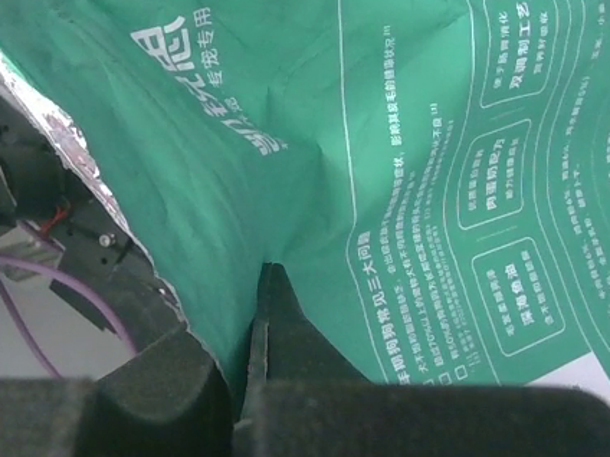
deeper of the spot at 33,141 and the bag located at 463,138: spot at 33,141
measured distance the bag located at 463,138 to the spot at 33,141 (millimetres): 444
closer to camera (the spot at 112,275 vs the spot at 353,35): spot at 353,35
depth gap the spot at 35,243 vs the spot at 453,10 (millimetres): 377
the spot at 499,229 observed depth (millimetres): 175
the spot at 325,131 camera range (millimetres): 154
